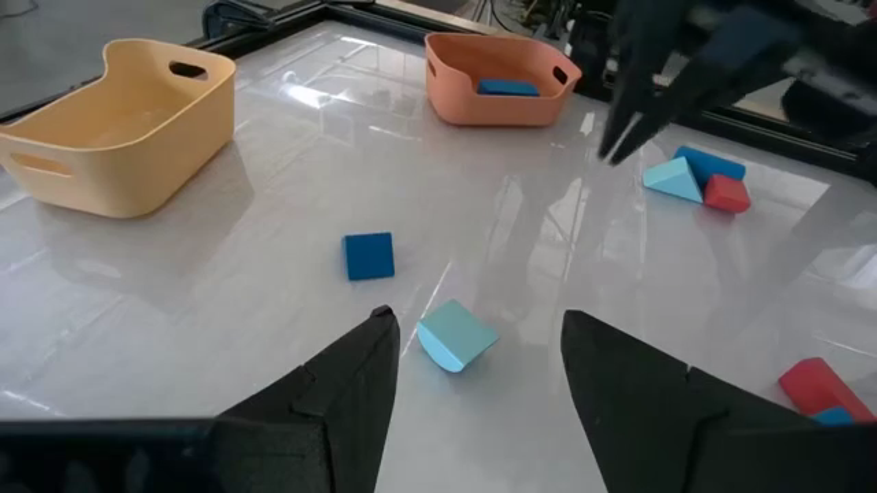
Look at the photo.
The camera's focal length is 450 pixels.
Turn this picture through a full turn: is the small mint block at [668, 177] then on the right or left of it?
A) right B) left
Answer: A)
Which would be the incorrect pick if the instruction was 'take the one on the right in this view', the blue block at [455, 336] or the small mint block at [668, 177]?
A) the small mint block B) the blue block
Answer: B)
If a gradient fades the image to black at its bottom edge, which of the blue block at [455, 336] or the small mint block at [668, 177] would be dimmed more?
A) the small mint block B) the blue block
Answer: B)
